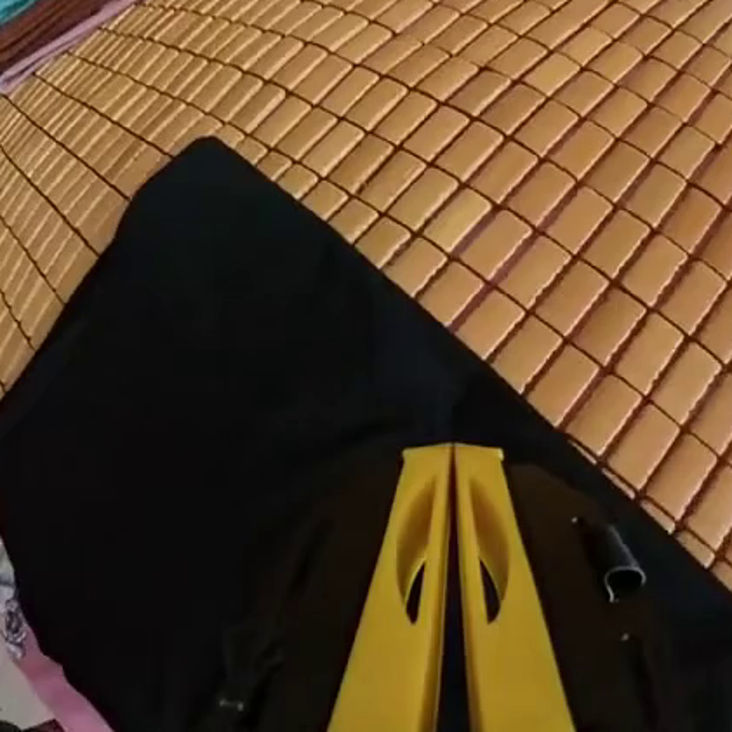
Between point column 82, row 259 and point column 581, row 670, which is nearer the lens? Point column 581, row 670.
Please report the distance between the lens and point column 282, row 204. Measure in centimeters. 27.8 centimetres.
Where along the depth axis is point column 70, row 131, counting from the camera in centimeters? 38.2 centimetres.
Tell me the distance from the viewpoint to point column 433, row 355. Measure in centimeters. 22.8 centimetres.
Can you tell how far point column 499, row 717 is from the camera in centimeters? 5.2 centimetres.
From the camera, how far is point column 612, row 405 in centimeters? 20.2 centimetres.
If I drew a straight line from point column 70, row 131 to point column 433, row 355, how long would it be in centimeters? 39.9 centimetres.
